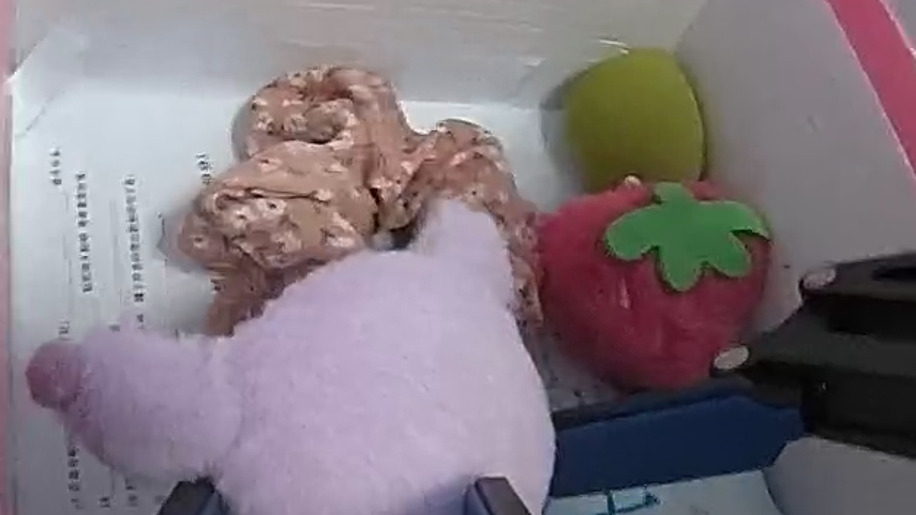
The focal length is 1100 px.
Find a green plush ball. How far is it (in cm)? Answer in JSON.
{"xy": [632, 116], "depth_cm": 30.5}
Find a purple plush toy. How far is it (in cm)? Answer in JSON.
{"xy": [376, 416], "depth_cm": 15.6}
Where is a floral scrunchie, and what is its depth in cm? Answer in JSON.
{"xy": [347, 189], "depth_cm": 25.5}
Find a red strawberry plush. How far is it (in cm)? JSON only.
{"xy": [654, 284], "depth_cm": 26.3}
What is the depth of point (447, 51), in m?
0.304
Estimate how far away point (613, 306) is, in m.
0.265
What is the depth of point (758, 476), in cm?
26.9
